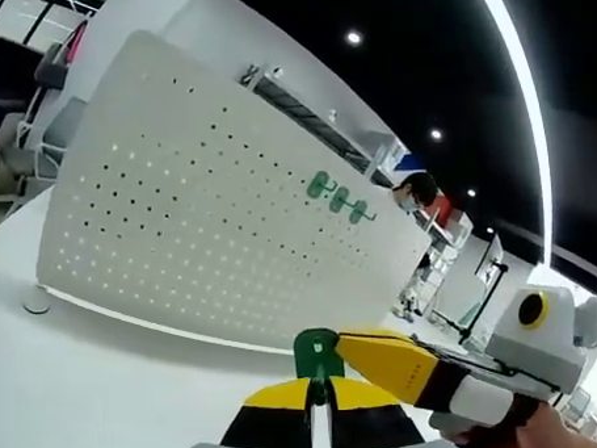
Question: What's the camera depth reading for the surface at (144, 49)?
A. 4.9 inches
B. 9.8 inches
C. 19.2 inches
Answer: B.

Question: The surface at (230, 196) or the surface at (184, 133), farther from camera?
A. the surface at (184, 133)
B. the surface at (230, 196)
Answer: B.

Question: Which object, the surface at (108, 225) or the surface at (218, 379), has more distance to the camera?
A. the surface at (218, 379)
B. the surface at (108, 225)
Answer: A.

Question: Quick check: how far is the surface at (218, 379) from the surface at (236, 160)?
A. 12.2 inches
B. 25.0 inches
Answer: A.

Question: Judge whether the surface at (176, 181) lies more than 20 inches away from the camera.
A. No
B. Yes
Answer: A.

